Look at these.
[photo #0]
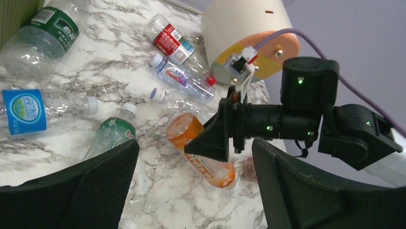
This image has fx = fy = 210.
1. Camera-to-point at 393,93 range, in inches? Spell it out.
twenty-four inches
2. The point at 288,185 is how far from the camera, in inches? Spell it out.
three inches
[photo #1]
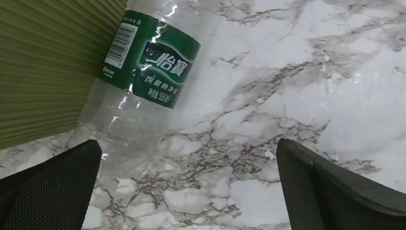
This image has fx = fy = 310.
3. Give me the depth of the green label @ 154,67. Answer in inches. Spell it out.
eight inches
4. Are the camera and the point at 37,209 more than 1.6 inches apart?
yes
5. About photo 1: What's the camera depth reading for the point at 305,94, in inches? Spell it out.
ten inches
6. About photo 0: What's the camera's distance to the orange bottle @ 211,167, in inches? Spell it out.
sixteen inches
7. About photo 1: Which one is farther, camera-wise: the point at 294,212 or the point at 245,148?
the point at 245,148
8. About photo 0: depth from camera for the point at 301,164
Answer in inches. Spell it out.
four inches
